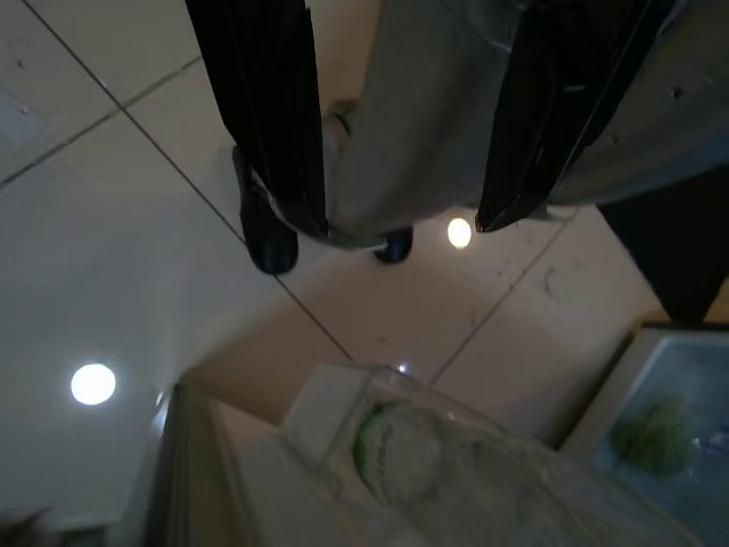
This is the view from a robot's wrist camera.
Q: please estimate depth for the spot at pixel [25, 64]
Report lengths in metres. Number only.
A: 0.503
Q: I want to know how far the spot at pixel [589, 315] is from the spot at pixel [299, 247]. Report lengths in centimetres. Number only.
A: 59.4
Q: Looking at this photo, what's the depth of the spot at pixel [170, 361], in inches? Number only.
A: 22.1
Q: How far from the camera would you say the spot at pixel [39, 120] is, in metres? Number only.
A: 0.506
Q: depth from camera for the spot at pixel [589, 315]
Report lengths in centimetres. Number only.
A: 87.2
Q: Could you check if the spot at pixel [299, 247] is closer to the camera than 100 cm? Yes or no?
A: yes
